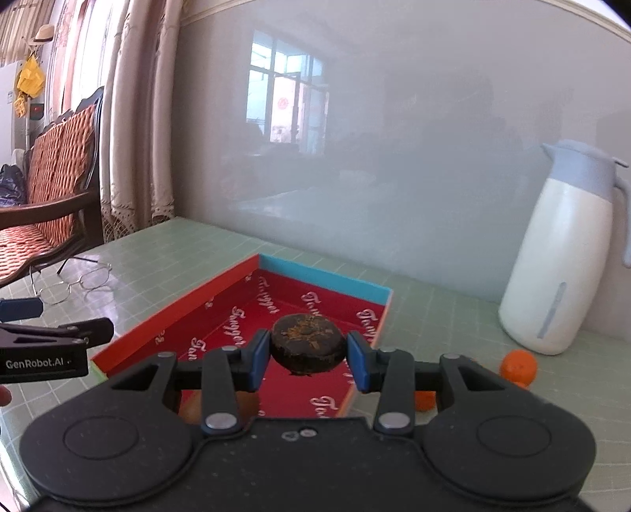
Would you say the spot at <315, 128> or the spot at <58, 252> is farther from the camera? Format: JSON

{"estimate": "spot at <58, 252>"}

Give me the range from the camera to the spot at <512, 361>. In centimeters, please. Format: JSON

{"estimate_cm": 23.1}

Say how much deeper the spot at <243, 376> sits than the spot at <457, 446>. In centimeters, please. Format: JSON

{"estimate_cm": 4.6}

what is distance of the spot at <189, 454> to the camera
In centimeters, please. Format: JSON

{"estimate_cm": 4.5}

